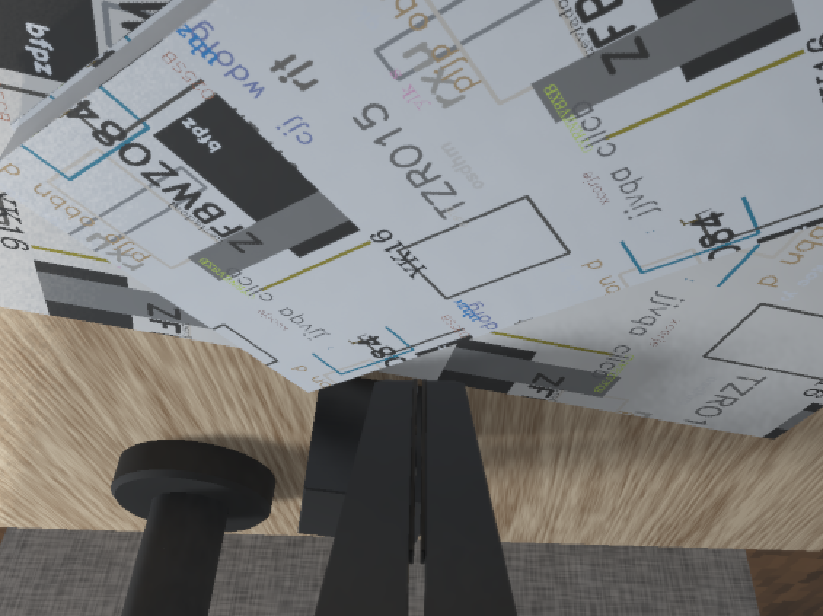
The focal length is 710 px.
gripper to the spot at pixel (549, 22): go left or go right?
right

Please report the left/right offset of the book near (443, 144) from the gripper. I need it in cm.
right 0.5

Please report the distance between the lens and the book near (443, 144). I need it in cm. Just the number.
18.3

Along the gripper's pointing direction, would the spot at pixel (627, 185) lie beyond a 10 centimeters advance?
No

how much do we shift the wrist sideways to center the fingers on the spot at pixel (549, 58)
I need it in cm.
right 2.8

Where does the spot at pixel (627, 185) sit, left or right, with respect to the gripper?
right

